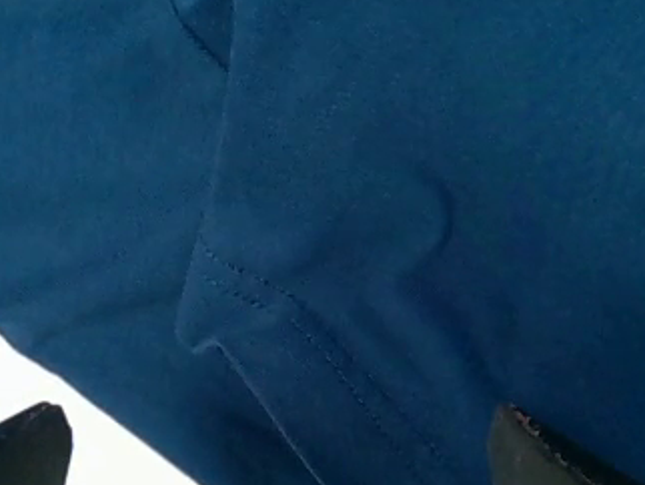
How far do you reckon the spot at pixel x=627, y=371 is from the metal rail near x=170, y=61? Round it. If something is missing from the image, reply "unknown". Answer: unknown
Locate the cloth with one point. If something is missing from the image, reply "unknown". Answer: x=571, y=87
